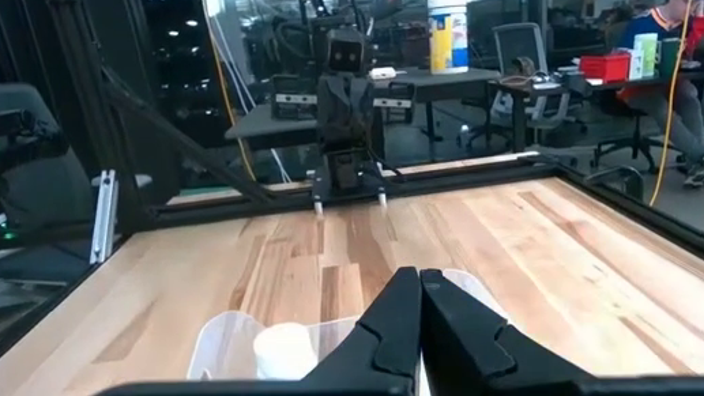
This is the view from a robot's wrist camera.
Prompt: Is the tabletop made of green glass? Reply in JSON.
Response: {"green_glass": false, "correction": "The tabletop is light brown wood."}

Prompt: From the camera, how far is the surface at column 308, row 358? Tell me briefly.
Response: Somewhere near 30.1 centimeters.

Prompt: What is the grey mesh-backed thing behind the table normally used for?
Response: Sitting on

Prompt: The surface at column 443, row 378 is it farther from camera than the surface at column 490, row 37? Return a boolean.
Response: False

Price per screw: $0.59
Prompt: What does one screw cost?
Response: $0.59

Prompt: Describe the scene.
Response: A light wooden tabletop with a black frame fills the foreground, with a black gripper over a clear container and a white object. A black robot arm is mounted at the far edge. Behind it is a workspace with desks, chairs and a person seated at the right.

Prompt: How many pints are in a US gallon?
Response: 8 pints

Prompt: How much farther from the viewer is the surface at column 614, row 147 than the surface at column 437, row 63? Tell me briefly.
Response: 188.4 centimeters farther.

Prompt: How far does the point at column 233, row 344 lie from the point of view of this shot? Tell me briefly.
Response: 31.3 centimeters from the camera.

